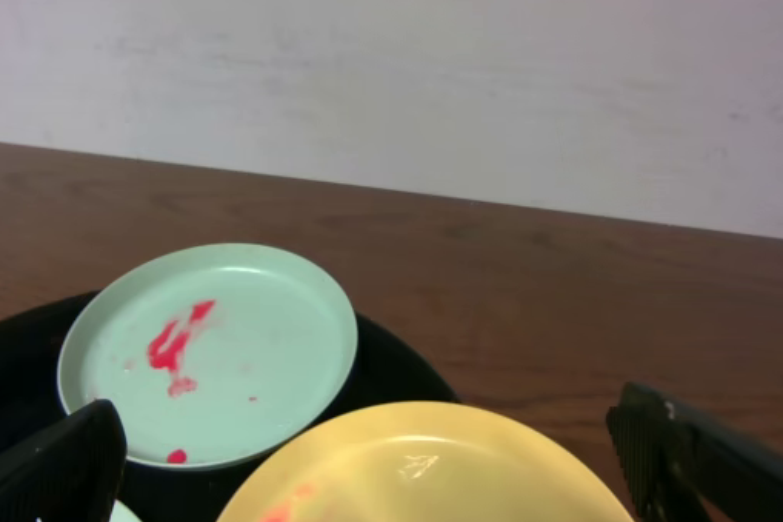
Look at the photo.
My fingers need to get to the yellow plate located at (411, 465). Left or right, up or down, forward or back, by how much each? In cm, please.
3.0 centimetres to the right, 14.1 centimetres down, 12.0 centimetres forward

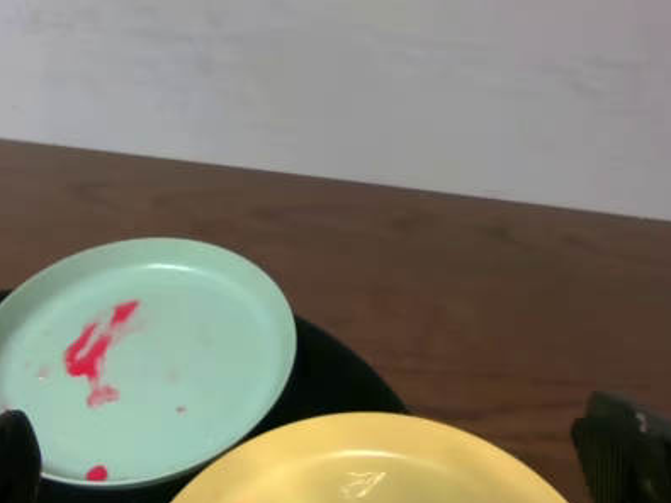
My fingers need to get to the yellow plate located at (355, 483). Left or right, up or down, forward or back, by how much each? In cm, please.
3.0 centimetres to the right, 14.1 centimetres down, 12.0 centimetres forward

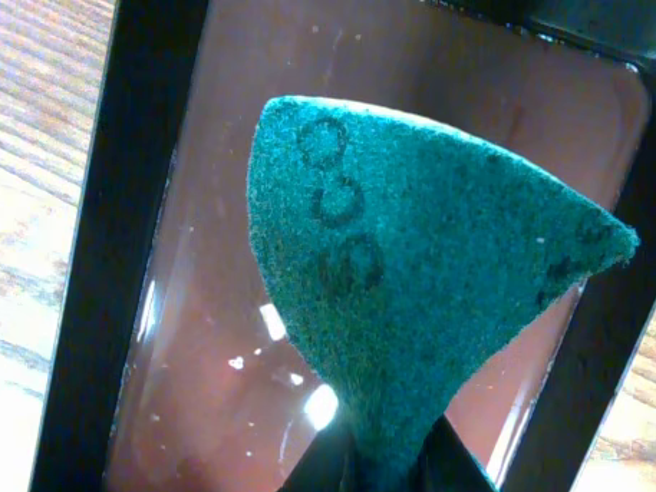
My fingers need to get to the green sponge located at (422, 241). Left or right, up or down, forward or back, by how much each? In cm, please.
0.6 centimetres to the right, 4.4 centimetres up, 0.8 centimetres back

